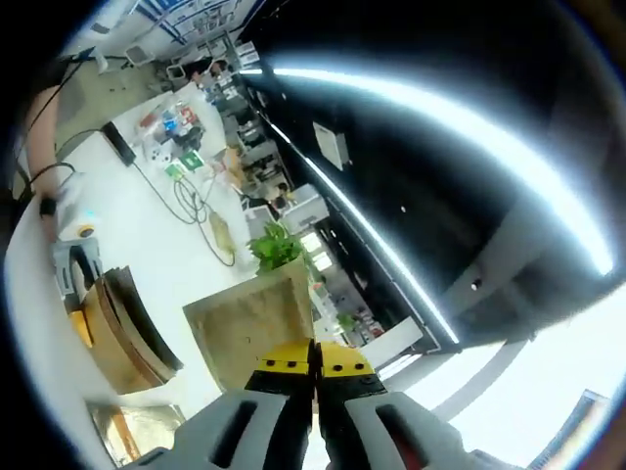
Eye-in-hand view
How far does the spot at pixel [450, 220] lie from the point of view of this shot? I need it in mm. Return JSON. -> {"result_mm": 2430}
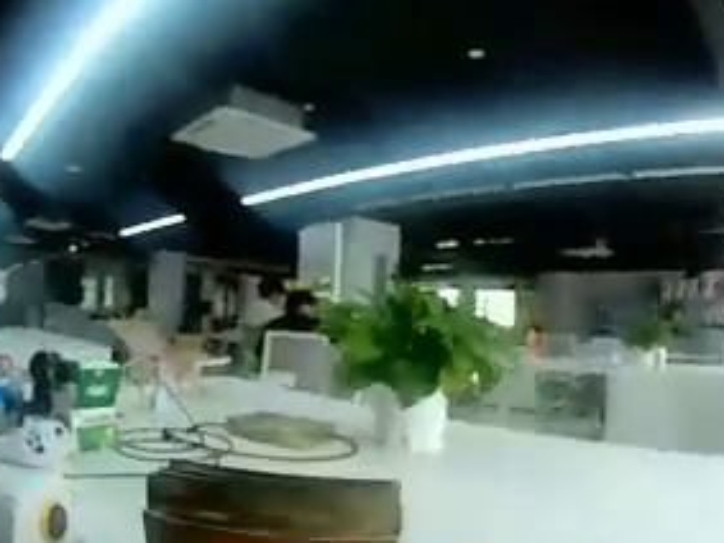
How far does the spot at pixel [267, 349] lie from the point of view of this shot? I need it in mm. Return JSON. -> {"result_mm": 3737}
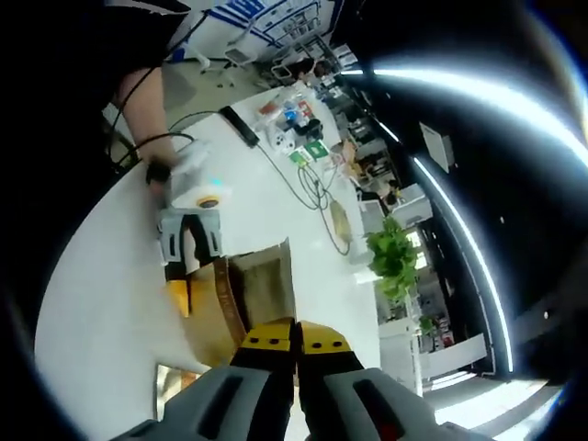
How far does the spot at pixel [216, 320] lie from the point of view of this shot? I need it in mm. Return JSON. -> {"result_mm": 163}
